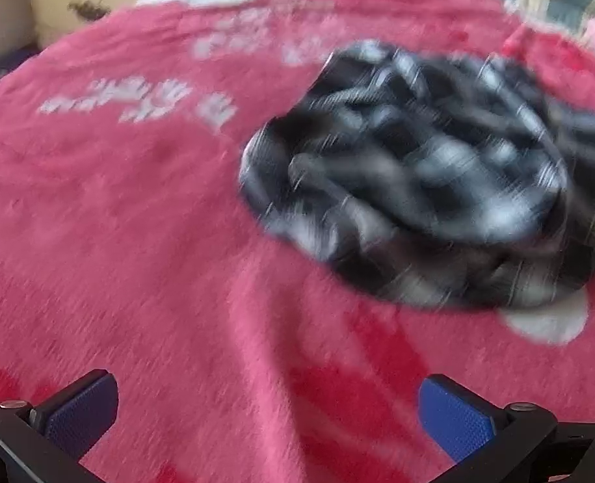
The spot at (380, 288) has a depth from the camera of 11.8 inches.
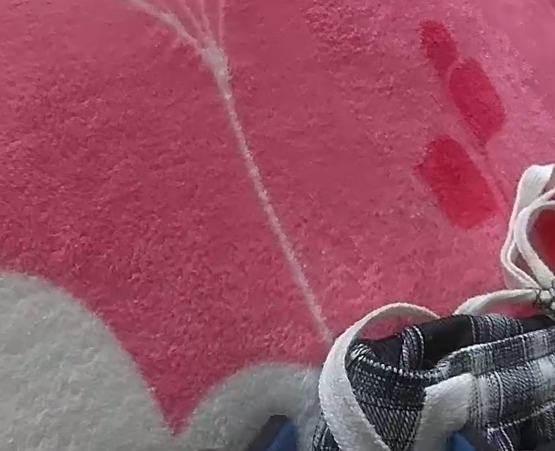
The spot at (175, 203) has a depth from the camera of 6.1 inches.
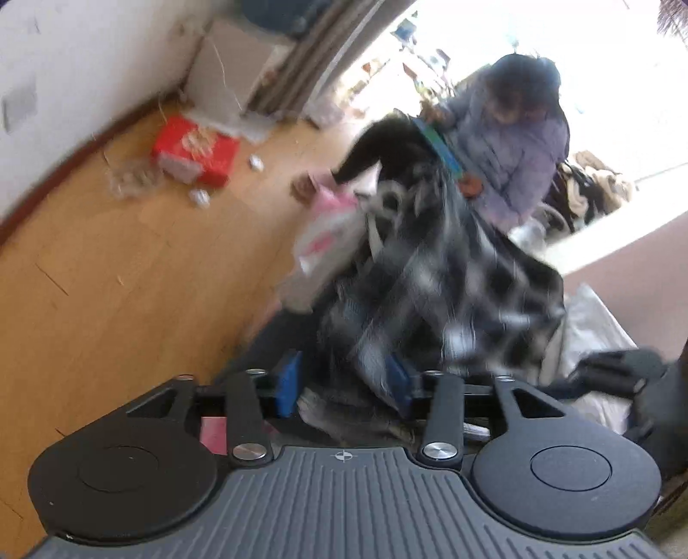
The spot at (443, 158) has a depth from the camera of 27.7 inches.
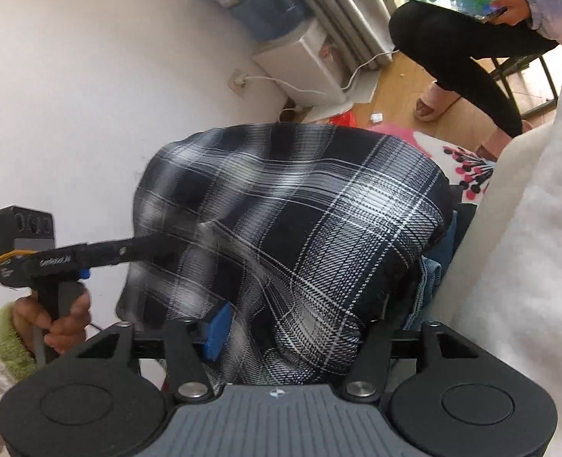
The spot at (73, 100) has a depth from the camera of 21.0 inches.
